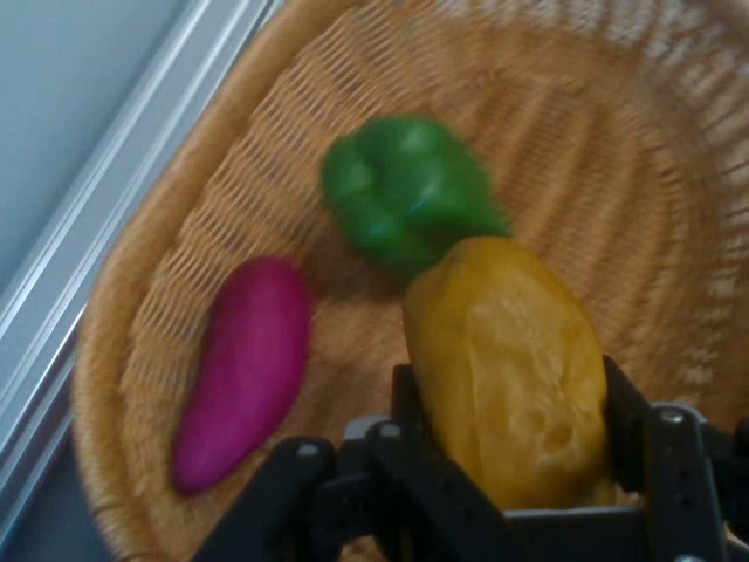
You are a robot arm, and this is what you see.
From end to end, how long is the purple eggplant at pixel (x=247, y=369)? Measure in centimeters. 10.5 centimetres end to end.
how wide would u say the purple eggplant at pixel (x=247, y=369) is
Measure in centimeters. Just about 4.5 centimetres.
Identify the one closer to the camera: the green pepper at pixel (x=404, y=193) or the basket at pixel (x=609, y=130). That's the green pepper.
Between the yellow pepper at pixel (x=509, y=369) and the purple eggplant at pixel (x=247, y=369), how far is it? Measure in centimeters. It's about 16.6 centimetres.
Estimate the camera's range to the purple eggplant at pixel (x=247, y=369). Measure in centimeters. Close to 29.9 centimetres.
